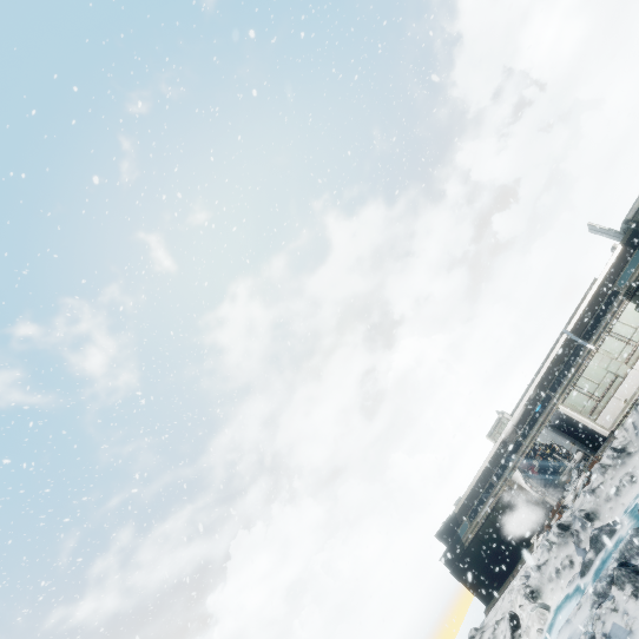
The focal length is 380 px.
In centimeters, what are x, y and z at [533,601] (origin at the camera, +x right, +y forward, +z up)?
(1051, 1889, -1376)

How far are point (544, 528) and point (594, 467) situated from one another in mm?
6120

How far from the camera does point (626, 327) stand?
816 inches

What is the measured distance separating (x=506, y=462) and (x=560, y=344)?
449 inches

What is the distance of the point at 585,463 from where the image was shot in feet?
74.0

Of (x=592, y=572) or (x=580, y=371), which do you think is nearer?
(x=592, y=572)

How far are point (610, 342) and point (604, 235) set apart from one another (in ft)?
36.7

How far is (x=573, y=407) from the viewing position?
877 inches

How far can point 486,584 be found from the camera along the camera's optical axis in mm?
25476

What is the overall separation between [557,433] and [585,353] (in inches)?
198

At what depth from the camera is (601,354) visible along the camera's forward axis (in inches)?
843

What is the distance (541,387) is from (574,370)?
313 centimetres

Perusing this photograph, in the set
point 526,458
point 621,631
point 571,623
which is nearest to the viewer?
point 621,631

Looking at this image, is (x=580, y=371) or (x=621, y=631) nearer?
(x=621, y=631)

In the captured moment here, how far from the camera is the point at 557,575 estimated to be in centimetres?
1838

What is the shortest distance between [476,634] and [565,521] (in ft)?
30.2

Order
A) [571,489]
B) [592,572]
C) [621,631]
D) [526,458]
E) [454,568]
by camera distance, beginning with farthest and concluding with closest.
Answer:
1. [526,458]
2. [454,568]
3. [571,489]
4. [592,572]
5. [621,631]

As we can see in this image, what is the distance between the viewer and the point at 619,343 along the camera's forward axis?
20920 mm

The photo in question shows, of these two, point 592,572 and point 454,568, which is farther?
point 454,568

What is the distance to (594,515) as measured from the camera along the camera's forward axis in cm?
1798

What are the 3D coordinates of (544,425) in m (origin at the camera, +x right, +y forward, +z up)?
(13.89, 23.49, -6.46)

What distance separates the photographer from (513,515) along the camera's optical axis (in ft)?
80.0

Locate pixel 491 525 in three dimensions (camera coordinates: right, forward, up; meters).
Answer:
(11.31, 25.19, -13.44)
